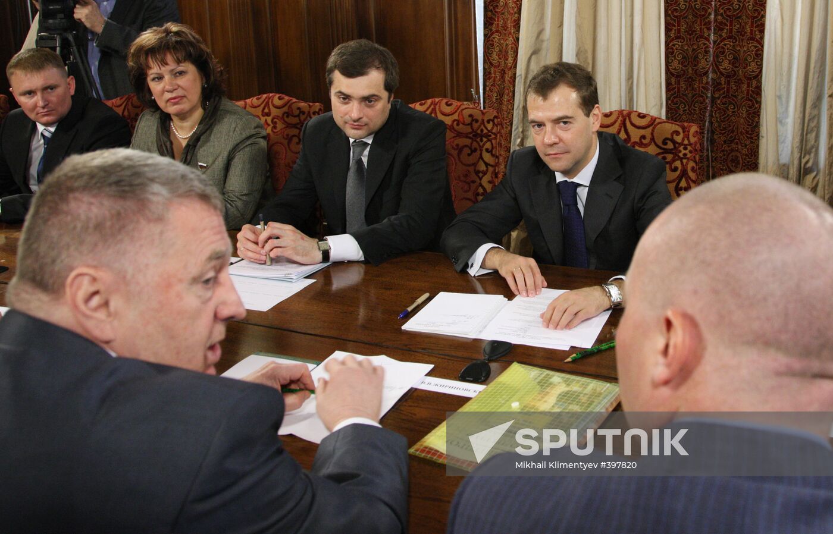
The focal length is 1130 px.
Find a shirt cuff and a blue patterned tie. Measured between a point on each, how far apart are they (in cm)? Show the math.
Shirt cuff: at (356, 421), depth: about 181.9 cm
Blue patterned tie: at (572, 226), depth: about 284.2 cm
Difference across the image: about 60.3 cm
Depth difference = 284.2 - 181.9 = 102.3 cm
Total distance = sqrt(difference across the image^2 + depth difference^2) = sqrt(60.3^2 + 102.3^2) = 118.7 cm
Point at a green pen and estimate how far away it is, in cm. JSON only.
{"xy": [592, 350], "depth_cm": 209.0}
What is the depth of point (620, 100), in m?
3.792
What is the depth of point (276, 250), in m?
2.680
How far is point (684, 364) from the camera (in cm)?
140.2
